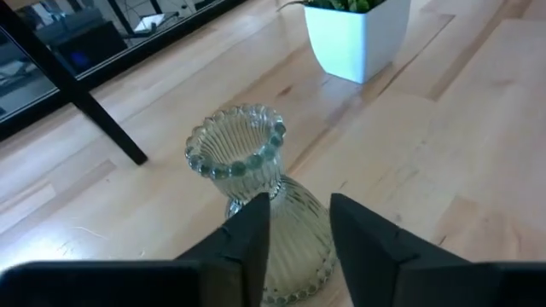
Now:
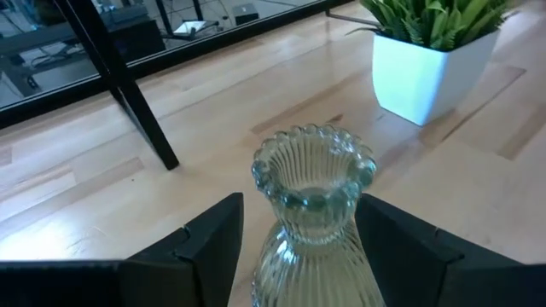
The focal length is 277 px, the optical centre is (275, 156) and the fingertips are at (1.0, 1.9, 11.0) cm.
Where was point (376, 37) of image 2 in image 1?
[306, 9]
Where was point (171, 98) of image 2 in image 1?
[133, 99]
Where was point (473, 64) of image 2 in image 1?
[394, 20]
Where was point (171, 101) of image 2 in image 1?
[134, 102]
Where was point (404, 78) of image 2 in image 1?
[338, 43]
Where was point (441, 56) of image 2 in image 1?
[360, 18]
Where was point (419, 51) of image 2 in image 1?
[342, 16]
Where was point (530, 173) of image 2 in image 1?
[451, 109]
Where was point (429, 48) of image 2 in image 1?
[349, 11]
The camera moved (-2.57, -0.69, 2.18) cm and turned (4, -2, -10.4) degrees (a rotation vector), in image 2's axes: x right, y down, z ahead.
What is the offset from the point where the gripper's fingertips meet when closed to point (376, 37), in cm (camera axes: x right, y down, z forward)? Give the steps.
In image 1: (306, 9)
Lens distortion: small
Corrected for the turn = (306, 9) rotated by (-4, 2, 10.4) degrees = (338, 41)
Shift in x = 338 − 376 = -38 px
Pixels from centre = 338 − 275 = 63 px
Depth = (focal length × move right − pixels from centre × move ahead) ÷ shift = (277 × (-2.57) − 63 × 2.18) ÷ (-38) = (-711.89 − 137.34) ÷ (-38) = -849.23 ÷ (-38) = 22.3 cm
Right of the camera = (x − centre x) × depth ÷ focal length = (376 − 275) × 22.3 ÷ 277 = 8.1 cm
Down from the camera = (y − centre y) × depth ÷ focal length = (37 − 156) × 22.3 ÷ 277 = -9.6 cm
From the fingertips = (right, down, depth) − fingertips = (8.1, -9.6, 22.3) − (1.0, 1.9, 11.0) = (7.1, -11.5, 11.3) cm
Between the fingers? no
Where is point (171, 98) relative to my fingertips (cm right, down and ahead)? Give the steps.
In image 1: (133, 99)
Lens distortion: small
Corrected for the turn = (133, 99) rotated by (-4, 2, 10.4) degrees = (157, 97)
Shift in x = 157 − 171 = -14 px
Pixels from centre = 157 − 275 = -118 px
Depth = (focal length × move right − pixels from centre × move ahead) ÷ shift = (277 × (-2.57) − (-118) × 2.18) ÷ (-14) = (-711.89 − (-257.24)) ÷ (-14) = -454.65 ÷ (-14) = 32.5 cm
Right of the camera = (x − centre x) × depth ÷ focal length = (171 − 275) × 32.5 ÷ 277 = -12.2 cm
Down from the camera = (y − centre y) × depth ÷ focal length = (98 − 156) × 32.5 ÷ 277 = -6.8 cm
From the fingertips = (right, down, depth) − fingertips = (-12.2, -6.8, 32.5) − (1.0, 1.9, 11.0) = (-13.2, -8.7, 21.5) cm
Between the fingers? no
